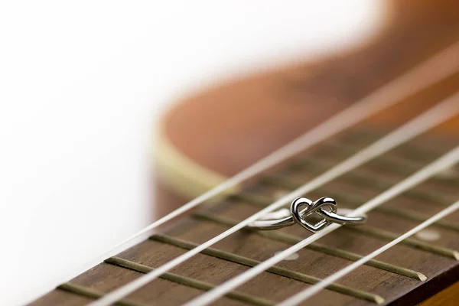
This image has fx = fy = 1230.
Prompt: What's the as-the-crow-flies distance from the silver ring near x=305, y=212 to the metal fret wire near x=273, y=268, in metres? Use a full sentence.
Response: The 3D distance between the silver ring near x=305, y=212 and the metal fret wire near x=273, y=268 comes to 0.012 metres.

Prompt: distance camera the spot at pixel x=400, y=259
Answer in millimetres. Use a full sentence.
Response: From the lens, the spot at pixel x=400, y=259 is about 209 millimetres away.

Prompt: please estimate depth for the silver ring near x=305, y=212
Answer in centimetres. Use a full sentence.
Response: The z-distance from the camera to the silver ring near x=305, y=212 is 20.8 centimetres.

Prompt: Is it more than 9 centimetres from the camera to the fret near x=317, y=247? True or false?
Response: true

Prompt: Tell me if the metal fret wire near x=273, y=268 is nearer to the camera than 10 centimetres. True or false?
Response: false

